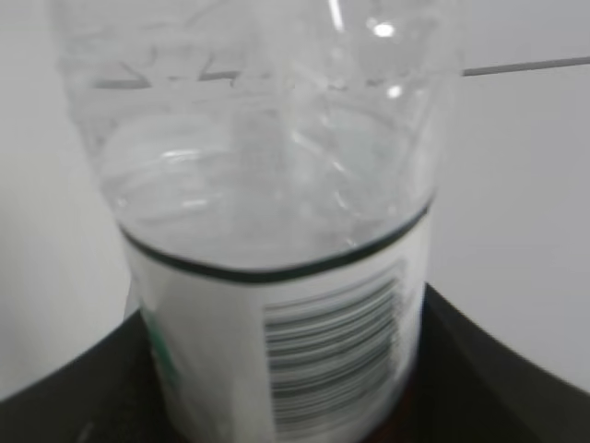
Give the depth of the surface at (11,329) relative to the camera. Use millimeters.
222 mm
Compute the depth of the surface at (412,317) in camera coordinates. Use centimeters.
9.6 cm
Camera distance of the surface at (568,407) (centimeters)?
6.3 cm
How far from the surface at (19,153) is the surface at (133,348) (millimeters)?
206 mm
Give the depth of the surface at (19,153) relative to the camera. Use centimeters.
24.2 cm
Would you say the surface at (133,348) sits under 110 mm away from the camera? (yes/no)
yes
